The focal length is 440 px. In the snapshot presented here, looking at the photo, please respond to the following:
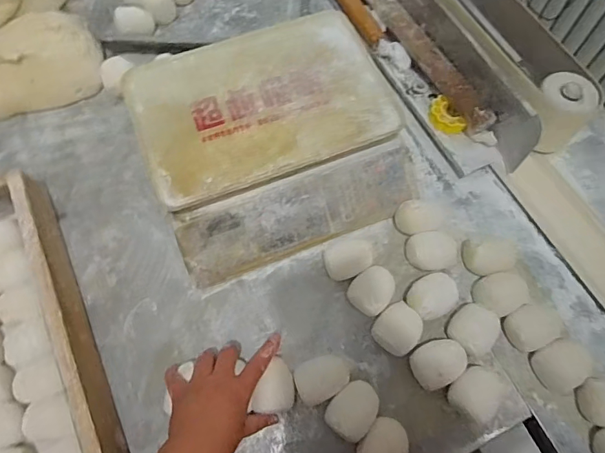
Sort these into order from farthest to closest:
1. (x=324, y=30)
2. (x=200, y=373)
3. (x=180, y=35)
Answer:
1. (x=180, y=35)
2. (x=324, y=30)
3. (x=200, y=373)

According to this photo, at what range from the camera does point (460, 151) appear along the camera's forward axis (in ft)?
2.175

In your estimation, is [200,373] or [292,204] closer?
[200,373]

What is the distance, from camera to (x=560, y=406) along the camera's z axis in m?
0.521

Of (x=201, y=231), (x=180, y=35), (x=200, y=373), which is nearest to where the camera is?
(x=200, y=373)

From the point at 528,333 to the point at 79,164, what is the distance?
67.9 cm

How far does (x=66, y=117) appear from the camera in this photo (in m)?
0.709

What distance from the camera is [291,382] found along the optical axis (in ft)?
1.712

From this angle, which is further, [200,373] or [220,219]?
[220,219]

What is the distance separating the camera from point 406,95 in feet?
2.311

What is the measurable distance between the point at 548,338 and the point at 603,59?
118.7 centimetres

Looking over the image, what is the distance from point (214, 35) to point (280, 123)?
0.312 metres

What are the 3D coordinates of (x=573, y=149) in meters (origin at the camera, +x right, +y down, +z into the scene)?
(0.417, -0.119, 0.663)

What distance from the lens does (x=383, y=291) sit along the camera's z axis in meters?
0.547

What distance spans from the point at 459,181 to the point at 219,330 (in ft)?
1.333

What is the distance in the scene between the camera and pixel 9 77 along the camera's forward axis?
66.5 cm

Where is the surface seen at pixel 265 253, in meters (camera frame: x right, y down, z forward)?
(-0.049, 0.037, 0.592)

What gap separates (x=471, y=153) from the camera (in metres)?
0.660

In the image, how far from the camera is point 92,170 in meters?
0.671

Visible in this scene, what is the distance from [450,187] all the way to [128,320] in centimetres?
48.8

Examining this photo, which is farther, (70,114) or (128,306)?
(70,114)

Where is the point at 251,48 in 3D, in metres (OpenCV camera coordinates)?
(-0.073, -0.253, 0.625)

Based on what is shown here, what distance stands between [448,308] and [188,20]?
657 millimetres
